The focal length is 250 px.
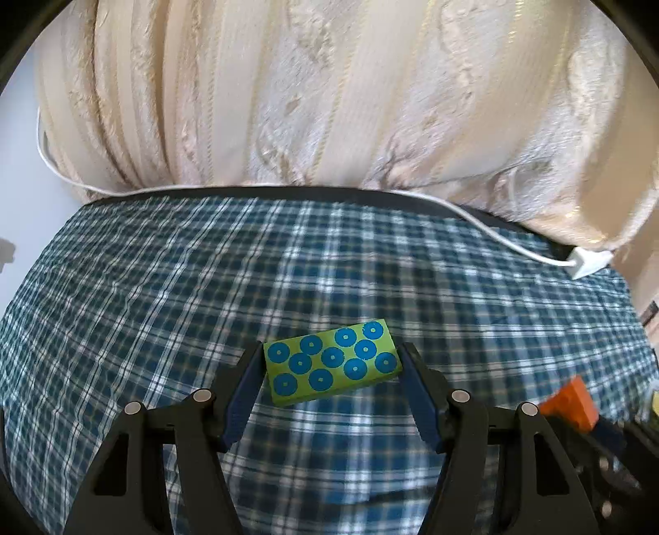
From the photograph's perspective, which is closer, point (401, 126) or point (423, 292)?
point (423, 292)

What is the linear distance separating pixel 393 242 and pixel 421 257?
3.5 cm

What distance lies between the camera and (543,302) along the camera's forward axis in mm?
220

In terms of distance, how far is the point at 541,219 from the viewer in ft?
0.930

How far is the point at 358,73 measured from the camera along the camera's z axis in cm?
21.9

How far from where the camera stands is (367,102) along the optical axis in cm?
24.4

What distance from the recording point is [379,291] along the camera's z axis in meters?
0.221

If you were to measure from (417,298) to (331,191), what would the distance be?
19.9 centimetres

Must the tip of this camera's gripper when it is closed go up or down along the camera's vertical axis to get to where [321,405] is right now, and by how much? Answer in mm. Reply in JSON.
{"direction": "down", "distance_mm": 48}

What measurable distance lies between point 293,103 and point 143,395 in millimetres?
334

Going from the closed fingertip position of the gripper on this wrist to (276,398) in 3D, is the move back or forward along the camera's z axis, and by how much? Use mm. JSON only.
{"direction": "back", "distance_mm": 34}

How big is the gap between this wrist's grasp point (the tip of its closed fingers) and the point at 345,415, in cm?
5.7

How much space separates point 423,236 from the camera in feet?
0.931

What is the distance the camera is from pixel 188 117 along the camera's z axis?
0.259 m

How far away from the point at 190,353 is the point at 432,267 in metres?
0.238

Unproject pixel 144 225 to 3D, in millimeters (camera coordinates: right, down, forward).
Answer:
(-259, -74, 279)

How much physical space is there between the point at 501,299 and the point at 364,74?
0.292 m

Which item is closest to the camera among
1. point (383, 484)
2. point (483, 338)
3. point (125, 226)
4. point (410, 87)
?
point (383, 484)

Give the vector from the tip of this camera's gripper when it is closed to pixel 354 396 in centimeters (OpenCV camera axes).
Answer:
(1.7, 4.4, 2.7)

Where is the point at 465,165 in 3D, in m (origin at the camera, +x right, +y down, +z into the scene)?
(0.171, -0.144, 0.266)

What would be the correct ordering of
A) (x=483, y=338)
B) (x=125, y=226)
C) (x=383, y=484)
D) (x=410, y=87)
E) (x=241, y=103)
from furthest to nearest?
(x=125, y=226) > (x=241, y=103) > (x=410, y=87) > (x=483, y=338) > (x=383, y=484)

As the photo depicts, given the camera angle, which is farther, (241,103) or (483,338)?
(241,103)

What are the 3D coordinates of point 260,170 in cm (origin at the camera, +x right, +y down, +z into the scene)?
(-10.1, -15.7, 33.4)

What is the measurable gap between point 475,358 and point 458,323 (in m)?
0.037

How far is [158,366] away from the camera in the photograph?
0.157m

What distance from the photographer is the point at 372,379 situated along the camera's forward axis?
0.103m

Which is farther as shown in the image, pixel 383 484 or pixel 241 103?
pixel 241 103
